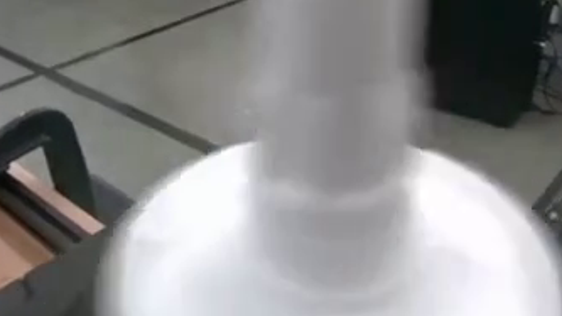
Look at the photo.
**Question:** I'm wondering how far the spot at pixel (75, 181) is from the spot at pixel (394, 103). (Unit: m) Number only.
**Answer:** 0.49

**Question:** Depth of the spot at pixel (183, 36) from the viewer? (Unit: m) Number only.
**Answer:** 3.08

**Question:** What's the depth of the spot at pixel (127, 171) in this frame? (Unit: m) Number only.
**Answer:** 1.98

